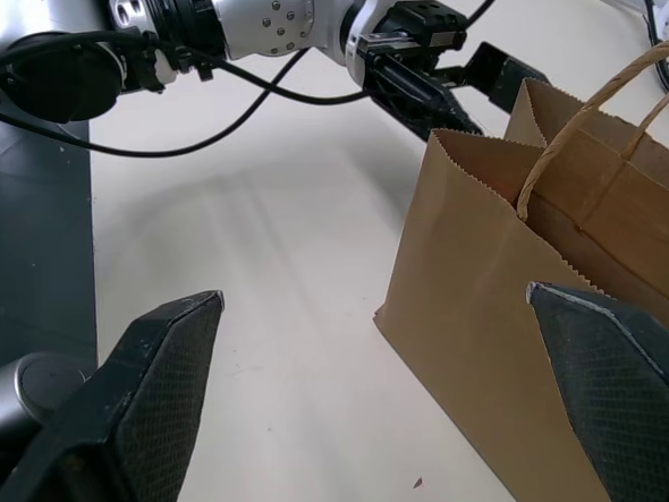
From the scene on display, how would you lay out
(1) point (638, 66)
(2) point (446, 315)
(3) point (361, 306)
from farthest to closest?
(3) point (361, 306), (2) point (446, 315), (1) point (638, 66)

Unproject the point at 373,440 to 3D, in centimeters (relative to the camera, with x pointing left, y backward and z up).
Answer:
(-2.2, -25.2, -10.8)

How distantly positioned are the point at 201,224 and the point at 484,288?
22.8cm

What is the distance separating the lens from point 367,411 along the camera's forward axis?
26.2cm

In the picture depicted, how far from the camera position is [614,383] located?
0.235 ft

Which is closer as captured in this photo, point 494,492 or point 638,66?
point 638,66

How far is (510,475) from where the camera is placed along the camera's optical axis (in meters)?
0.23

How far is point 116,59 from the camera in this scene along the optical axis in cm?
25.1

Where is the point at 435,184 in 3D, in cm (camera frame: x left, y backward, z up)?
(-4.2, -18.3, 2.7)

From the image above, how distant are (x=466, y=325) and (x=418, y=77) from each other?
0.13 metres

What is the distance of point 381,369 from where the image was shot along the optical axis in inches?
10.96

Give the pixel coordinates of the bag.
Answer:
(510, 322)

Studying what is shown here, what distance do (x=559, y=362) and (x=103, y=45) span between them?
26.7 centimetres

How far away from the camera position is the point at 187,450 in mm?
78

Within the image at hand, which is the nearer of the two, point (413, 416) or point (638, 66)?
point (638, 66)

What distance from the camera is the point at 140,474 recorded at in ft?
0.20

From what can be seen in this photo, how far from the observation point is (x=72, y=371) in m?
0.39

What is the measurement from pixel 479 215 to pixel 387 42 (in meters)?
0.13
